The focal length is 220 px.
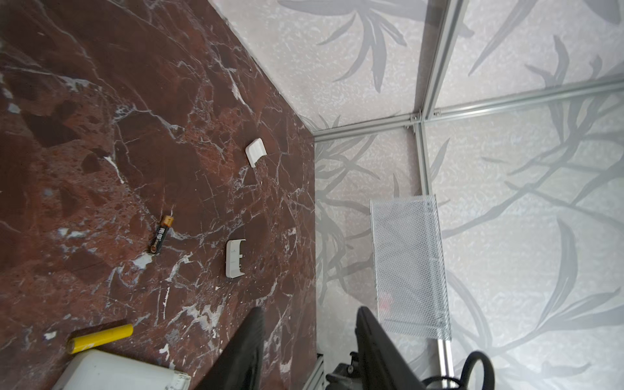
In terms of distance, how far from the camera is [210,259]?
1.046ft

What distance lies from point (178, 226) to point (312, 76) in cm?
47.5

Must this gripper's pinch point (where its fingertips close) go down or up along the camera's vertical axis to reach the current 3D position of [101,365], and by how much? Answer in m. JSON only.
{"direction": "down", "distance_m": 0.083}

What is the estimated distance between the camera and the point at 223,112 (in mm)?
364

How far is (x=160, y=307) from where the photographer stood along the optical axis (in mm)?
247

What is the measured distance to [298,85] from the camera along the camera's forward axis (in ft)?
1.993

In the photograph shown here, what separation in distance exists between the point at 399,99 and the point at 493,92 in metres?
0.263

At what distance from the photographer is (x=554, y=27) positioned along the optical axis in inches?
17.78

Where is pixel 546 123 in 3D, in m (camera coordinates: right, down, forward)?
(0.685, -0.193, 0.633)

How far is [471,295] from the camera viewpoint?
629 millimetres

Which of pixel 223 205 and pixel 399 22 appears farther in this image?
pixel 399 22

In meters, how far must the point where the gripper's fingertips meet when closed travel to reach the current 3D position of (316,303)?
0.685

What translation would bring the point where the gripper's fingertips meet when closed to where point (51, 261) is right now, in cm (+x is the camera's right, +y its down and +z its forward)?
(-20.1, -0.2, 7.6)

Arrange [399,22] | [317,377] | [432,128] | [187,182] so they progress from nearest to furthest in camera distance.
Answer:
[187,182], [399,22], [317,377], [432,128]

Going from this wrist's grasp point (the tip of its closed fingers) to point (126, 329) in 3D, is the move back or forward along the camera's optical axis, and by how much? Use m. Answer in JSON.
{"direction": "forward", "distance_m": 0.112}

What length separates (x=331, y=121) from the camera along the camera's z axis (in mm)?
790

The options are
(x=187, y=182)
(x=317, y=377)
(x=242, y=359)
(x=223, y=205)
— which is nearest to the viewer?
(x=242, y=359)

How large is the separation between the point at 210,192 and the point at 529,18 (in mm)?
674

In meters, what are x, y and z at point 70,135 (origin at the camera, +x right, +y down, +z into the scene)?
(-0.204, -0.047, 0.185)

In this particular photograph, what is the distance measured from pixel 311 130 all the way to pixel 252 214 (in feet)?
1.630

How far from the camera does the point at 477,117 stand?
0.695 meters

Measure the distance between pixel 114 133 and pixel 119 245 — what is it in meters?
0.104

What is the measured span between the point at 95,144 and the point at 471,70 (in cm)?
75.2

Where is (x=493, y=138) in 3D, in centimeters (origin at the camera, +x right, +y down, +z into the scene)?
(56.3, -15.9, 67.2)

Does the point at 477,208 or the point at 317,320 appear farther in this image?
the point at 317,320

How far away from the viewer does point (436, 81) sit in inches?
21.42
